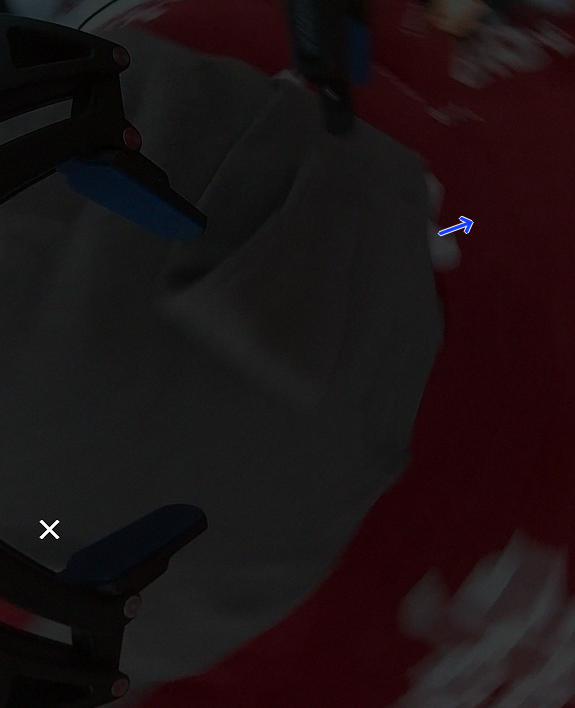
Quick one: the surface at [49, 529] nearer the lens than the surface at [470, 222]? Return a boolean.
True
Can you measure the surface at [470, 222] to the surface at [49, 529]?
465 mm
